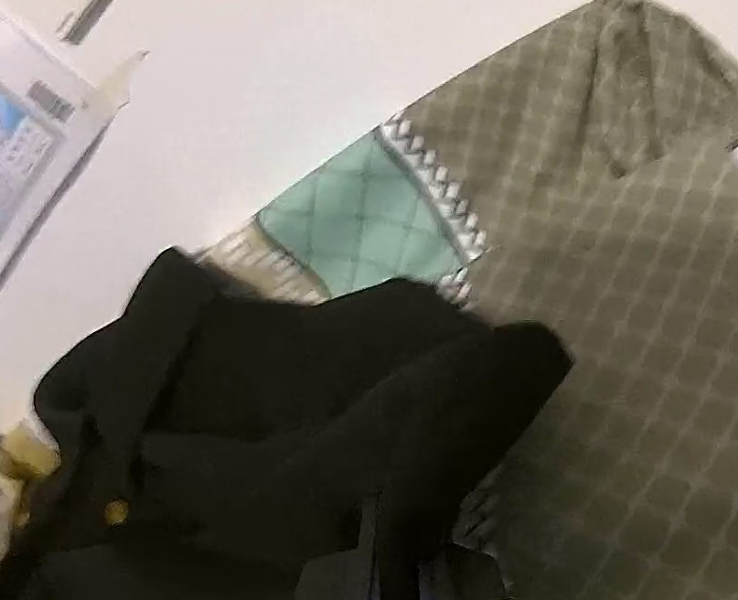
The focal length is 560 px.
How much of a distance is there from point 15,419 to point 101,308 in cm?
21.6

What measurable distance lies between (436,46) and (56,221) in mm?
233

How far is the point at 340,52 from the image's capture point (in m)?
0.223

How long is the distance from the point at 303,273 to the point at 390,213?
5.6 centimetres

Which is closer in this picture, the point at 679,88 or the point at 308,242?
the point at 679,88

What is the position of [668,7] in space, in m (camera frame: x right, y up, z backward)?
(0.117, 0.122, -0.183)

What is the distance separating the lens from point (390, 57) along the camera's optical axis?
0.721 feet

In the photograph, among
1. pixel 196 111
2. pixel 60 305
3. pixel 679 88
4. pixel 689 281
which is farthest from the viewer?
pixel 60 305

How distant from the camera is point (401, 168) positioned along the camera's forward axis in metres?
0.246

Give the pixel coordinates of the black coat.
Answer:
[301,380]

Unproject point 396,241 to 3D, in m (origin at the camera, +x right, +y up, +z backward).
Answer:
(0.013, 0.028, -0.264)

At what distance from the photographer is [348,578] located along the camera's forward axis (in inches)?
3.35

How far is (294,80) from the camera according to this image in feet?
0.762

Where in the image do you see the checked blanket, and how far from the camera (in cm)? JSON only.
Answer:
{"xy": [711, 369], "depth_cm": 12.1}

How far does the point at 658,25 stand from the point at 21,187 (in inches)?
13.18

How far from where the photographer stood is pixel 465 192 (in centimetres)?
24.5

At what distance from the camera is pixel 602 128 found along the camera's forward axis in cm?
21.6

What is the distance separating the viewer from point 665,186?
164 mm

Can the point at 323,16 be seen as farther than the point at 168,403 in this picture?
No
